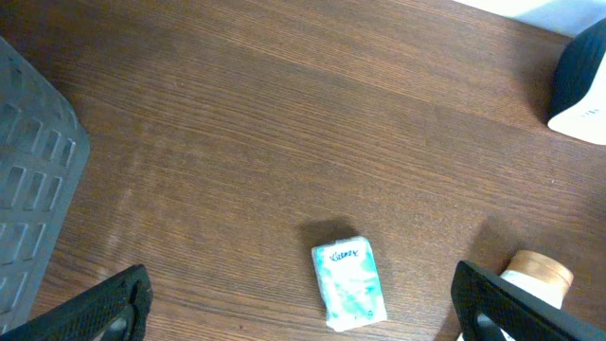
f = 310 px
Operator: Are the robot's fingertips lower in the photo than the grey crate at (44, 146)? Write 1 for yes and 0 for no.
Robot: 1
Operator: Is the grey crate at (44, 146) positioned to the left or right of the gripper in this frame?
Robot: left
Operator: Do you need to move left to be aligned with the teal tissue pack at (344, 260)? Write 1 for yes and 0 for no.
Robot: 0
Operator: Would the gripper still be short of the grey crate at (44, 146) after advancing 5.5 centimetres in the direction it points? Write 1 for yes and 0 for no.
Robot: 1
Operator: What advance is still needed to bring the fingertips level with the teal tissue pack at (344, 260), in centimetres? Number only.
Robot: 14.6
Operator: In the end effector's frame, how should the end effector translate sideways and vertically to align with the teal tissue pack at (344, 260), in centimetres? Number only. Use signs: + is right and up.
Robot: (3.6, -12.4)
